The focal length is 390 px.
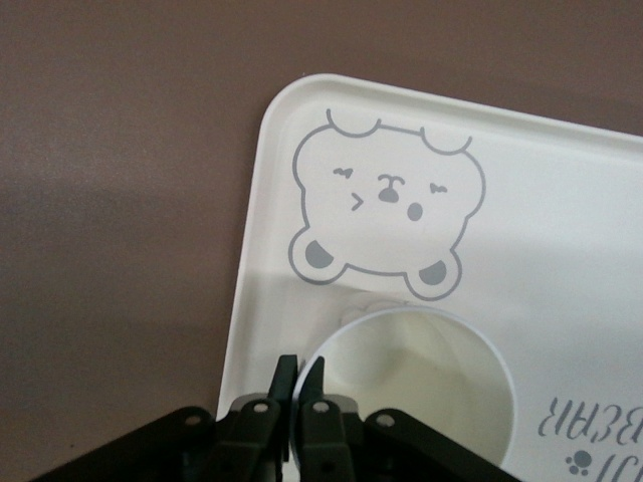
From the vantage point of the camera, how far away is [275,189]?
199mm

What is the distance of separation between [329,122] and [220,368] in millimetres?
141

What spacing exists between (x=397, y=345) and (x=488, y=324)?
54mm

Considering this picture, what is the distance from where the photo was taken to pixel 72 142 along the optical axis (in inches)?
7.65

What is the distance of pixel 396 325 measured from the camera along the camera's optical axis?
0.206m

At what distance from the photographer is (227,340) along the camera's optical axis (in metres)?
0.206

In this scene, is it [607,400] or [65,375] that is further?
[607,400]

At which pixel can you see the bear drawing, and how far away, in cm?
(387, 211), 20.5 cm

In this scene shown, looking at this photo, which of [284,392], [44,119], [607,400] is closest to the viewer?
[284,392]

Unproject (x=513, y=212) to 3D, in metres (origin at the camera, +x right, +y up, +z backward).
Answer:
(0.103, 0.018, -0.211)

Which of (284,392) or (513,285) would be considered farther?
(513,285)

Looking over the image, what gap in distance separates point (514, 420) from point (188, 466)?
0.370 feet

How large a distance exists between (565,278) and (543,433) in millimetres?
90

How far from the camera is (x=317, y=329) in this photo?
20.6 cm

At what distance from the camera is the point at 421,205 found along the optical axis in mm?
207

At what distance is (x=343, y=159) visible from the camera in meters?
0.201

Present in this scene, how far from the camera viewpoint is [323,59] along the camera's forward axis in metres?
0.201

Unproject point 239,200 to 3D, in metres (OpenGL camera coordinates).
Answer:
(-0.044, 0.023, -0.202)
